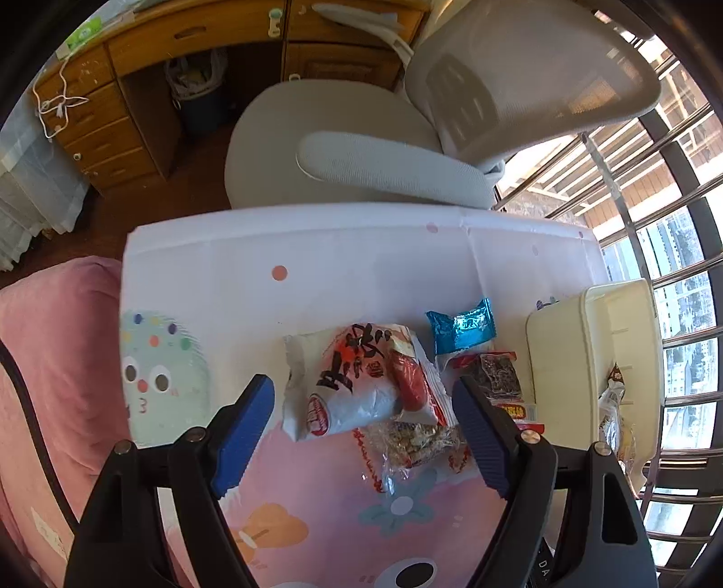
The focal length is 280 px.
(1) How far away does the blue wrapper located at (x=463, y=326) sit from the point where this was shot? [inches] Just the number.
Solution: 8.4
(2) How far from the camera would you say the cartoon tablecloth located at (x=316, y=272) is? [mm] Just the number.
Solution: 221
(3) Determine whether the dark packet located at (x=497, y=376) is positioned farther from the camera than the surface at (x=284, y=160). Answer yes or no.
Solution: no
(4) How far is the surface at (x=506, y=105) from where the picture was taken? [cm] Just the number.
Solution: 30.6
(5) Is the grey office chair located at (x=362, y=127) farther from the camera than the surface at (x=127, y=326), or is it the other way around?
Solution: grey office chair located at (x=362, y=127)
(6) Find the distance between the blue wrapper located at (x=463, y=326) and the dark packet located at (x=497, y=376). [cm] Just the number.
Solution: 5.4
